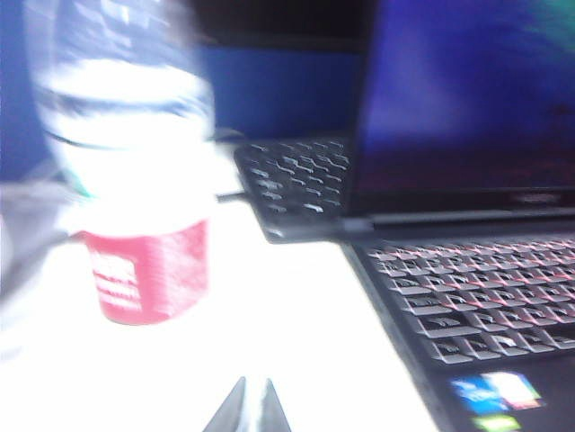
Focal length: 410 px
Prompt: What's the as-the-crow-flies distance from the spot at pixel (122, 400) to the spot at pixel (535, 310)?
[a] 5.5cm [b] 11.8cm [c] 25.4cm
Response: [c] 25.4cm

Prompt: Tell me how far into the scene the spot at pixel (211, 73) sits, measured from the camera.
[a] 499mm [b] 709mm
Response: [a] 499mm

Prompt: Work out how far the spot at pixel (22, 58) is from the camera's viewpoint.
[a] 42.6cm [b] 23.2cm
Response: [a] 42.6cm

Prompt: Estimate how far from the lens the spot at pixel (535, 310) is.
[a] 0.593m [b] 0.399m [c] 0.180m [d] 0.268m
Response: [d] 0.268m

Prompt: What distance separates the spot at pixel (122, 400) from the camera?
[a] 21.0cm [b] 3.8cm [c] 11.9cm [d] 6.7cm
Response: [a] 21.0cm

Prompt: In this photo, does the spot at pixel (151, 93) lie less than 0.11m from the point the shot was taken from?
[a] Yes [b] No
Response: [b] No

